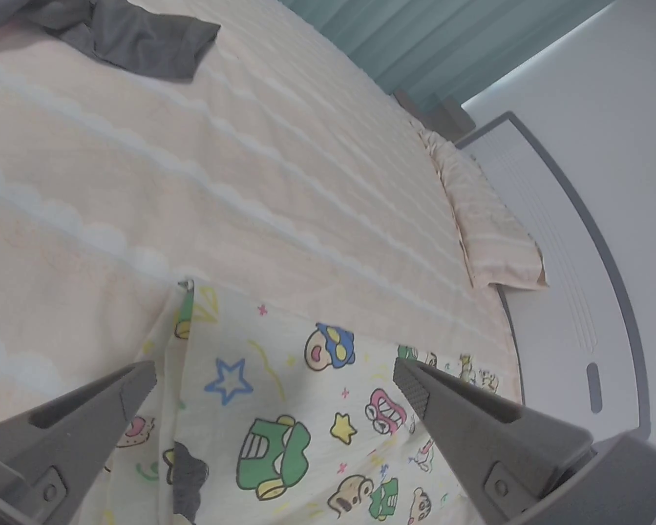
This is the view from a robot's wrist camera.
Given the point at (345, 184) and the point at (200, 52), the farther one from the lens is the point at (345, 184).
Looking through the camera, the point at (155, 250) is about 12.5 centimetres away.
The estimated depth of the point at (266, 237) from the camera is 19.3 centimetres.
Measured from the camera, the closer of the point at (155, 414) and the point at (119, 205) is the point at (155, 414).
